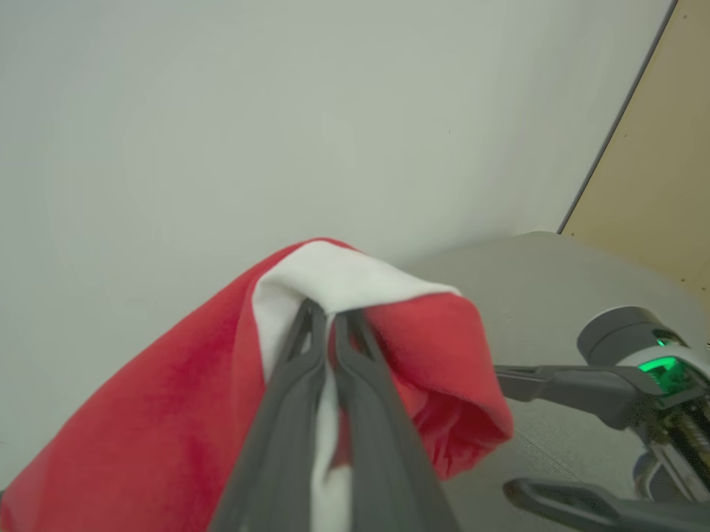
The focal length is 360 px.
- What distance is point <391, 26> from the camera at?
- 21.3 in
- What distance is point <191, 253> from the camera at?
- 19.5 in
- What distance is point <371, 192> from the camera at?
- 27.9 in
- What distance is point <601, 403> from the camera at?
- 6.3 in
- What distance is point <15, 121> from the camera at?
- 11.7 in
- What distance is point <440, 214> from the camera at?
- 36.8 in
